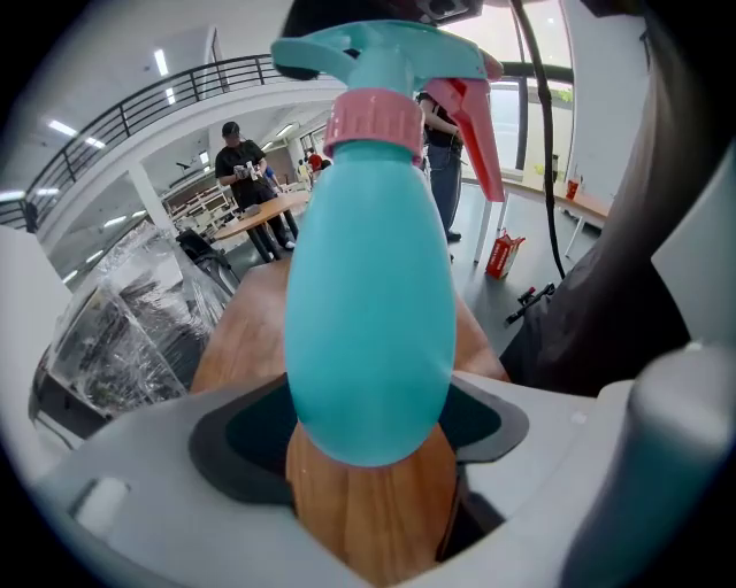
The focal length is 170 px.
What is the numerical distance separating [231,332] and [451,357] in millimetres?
464

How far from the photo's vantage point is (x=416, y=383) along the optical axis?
0.05m

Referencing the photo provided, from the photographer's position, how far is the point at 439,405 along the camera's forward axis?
0.06 m

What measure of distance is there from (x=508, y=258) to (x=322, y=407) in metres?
1.57

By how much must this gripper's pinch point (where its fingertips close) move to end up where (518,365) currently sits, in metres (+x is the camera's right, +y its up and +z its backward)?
(0.263, -0.086, -0.130)

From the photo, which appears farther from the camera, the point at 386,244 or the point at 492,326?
the point at 492,326

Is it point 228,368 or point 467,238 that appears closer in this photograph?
point 228,368

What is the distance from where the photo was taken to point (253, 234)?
1.32 meters

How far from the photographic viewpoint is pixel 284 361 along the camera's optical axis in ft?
0.91

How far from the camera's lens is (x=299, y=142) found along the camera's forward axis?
13.515ft

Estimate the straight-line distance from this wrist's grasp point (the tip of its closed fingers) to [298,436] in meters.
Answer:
0.20

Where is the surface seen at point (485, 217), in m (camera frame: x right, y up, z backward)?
(0.920, 0.553, -1.143)

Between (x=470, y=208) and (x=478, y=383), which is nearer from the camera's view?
(x=478, y=383)

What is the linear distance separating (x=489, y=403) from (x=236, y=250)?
3850 mm

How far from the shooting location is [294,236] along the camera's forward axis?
5.484ft

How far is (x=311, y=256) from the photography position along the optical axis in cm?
5.0

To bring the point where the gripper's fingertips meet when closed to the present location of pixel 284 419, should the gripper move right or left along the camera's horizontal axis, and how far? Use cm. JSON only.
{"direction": "left", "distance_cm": 4.3}

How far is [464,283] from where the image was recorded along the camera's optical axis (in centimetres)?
129.6

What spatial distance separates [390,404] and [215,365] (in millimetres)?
424

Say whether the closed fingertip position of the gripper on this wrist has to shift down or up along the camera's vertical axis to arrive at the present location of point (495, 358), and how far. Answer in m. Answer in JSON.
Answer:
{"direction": "down", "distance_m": 0.055}

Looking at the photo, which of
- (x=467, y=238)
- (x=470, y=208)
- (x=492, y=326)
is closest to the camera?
(x=492, y=326)

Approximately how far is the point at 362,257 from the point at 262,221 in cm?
140.6

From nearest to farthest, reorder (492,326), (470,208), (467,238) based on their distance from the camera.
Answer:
(492,326), (467,238), (470,208)

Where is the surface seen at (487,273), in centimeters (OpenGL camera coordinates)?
(102.5, 12.6, -131.7)

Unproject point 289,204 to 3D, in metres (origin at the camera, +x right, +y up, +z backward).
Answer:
(-0.613, 0.657, -1.218)

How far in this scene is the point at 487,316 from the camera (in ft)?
3.43

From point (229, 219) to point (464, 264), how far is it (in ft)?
7.15
